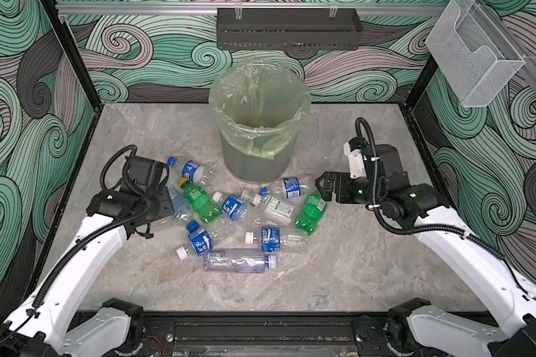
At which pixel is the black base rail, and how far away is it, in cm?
(180, 335), 76.4 cm
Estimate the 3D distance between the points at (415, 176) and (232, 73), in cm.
65.7
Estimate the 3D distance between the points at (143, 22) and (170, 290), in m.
0.77
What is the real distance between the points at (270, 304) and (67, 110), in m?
0.85
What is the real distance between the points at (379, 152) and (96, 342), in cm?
58.8
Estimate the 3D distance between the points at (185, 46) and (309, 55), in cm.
41.8
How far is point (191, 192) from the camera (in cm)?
93.3
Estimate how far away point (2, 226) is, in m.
0.79
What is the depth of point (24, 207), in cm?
87.0
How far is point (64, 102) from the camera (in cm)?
106.1
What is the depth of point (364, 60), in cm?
112.1
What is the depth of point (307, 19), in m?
0.96
